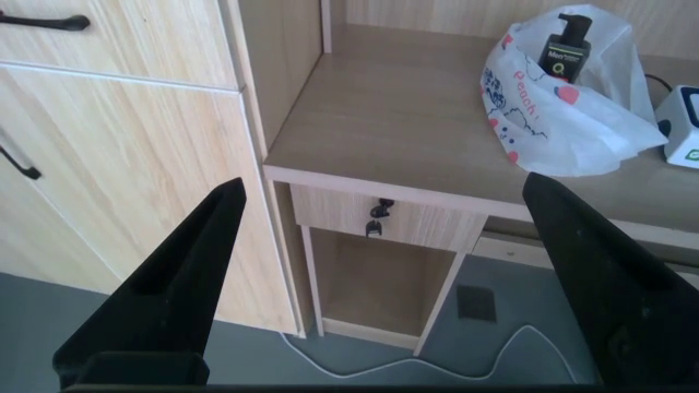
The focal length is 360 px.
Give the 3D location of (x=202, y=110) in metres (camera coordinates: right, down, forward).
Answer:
(-0.174, -0.110, 0.424)

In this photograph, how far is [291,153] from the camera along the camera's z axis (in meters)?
0.49

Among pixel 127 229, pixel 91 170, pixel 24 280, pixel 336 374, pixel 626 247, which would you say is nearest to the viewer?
pixel 626 247

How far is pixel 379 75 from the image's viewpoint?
0.61m

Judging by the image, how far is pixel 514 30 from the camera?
514 mm

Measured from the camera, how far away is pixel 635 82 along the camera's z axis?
519mm

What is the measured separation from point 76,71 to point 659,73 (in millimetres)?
902

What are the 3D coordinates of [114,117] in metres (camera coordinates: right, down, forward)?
(-0.301, -0.111, 0.456)

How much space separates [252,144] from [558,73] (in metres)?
0.46

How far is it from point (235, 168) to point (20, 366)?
0.90 metres

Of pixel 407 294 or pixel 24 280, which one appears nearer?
pixel 407 294

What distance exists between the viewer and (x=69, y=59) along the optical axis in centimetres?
40.3

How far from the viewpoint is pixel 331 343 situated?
0.96 m

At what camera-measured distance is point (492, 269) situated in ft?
3.67

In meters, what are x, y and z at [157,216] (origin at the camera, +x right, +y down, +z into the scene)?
(-0.326, 0.022, 0.610)

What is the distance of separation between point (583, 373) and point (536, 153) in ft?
2.61

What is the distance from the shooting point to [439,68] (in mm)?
631

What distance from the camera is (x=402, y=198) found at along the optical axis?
0.46m

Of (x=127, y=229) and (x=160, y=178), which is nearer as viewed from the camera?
(x=160, y=178)

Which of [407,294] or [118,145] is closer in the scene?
[118,145]

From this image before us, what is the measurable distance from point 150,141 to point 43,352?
0.82 metres

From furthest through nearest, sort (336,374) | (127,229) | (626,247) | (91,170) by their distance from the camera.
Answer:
(336,374)
(127,229)
(91,170)
(626,247)

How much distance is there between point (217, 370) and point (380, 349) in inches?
16.62
